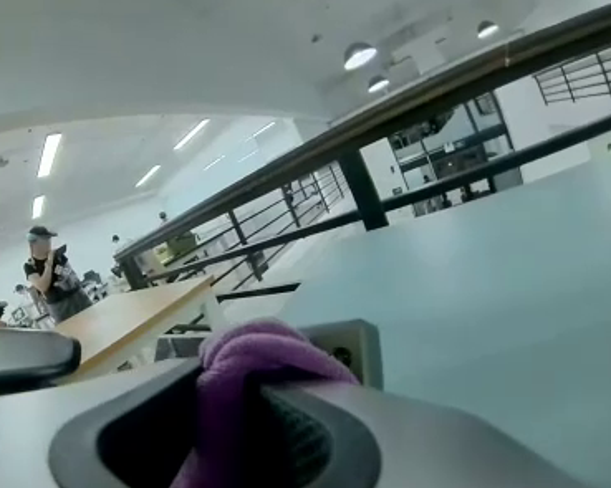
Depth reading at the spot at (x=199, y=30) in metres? The spot at (x=199, y=30) sits 2.28 meters from the camera.
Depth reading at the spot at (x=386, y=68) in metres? The spot at (x=386, y=68) sits 5.02 meters from the camera.
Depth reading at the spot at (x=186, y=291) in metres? The spot at (x=186, y=291) sits 0.77 meters from the camera.
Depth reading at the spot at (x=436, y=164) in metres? The spot at (x=436, y=164) sits 6.52 meters from the camera.
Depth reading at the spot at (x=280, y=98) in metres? The spot at (x=280, y=98) sits 3.88 meters from the camera.
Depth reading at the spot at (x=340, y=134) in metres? The spot at (x=340, y=134) sits 0.63 meters from the camera.
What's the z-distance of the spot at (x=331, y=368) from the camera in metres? The depth of the spot at (x=331, y=368) is 0.10 meters.
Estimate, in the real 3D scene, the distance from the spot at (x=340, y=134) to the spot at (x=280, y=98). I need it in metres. Measured in 3D, the distance from the spot at (x=340, y=134) to the spot at (x=280, y=98) is 3.92 meters.
